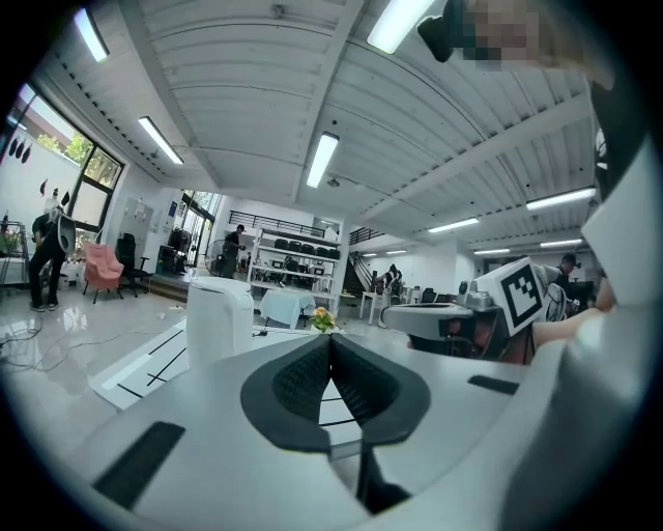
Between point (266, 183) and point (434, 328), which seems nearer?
point (434, 328)

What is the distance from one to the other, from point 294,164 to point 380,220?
279.4 centimetres

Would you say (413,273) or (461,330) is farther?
(413,273)

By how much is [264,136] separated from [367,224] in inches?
127.53

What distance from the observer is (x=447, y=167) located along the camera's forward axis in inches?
67.36

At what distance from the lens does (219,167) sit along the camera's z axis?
2555mm

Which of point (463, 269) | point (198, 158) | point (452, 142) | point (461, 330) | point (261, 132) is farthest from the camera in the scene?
point (463, 269)

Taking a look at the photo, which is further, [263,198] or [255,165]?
[263,198]

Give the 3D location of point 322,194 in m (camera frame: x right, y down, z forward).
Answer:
(-0.169, -1.521, 3.402)

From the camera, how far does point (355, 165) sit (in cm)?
228.3

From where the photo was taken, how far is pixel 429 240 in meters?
4.346

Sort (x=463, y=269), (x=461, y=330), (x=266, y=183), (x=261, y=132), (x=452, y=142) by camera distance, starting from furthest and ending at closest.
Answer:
(x=463, y=269)
(x=266, y=183)
(x=261, y=132)
(x=452, y=142)
(x=461, y=330)

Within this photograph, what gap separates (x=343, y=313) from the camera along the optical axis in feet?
13.040

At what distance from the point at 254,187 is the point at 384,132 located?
3.109m

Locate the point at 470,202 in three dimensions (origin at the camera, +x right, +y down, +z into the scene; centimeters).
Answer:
(278.0, -115.4, 236.4)

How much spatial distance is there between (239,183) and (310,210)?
1848 mm

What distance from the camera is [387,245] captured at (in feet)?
16.686

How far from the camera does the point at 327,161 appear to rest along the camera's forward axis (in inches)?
70.60

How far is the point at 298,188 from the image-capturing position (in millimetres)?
3242

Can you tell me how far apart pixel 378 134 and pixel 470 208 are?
2.597 meters

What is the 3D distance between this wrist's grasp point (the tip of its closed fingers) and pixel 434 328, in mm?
120

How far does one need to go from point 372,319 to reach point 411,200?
10.113ft

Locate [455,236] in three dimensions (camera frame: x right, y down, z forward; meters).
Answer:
(3.789, -0.730, 3.969)

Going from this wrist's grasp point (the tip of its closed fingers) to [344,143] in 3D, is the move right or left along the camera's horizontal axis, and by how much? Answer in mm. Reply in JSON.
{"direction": "right", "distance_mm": 190}

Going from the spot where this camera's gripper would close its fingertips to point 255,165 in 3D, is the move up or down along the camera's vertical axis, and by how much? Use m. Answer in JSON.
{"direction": "up", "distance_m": 1.854}

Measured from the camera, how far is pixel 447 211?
9.618ft

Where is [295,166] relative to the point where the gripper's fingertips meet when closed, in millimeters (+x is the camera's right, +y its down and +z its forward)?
(-605, -1702, 2339)
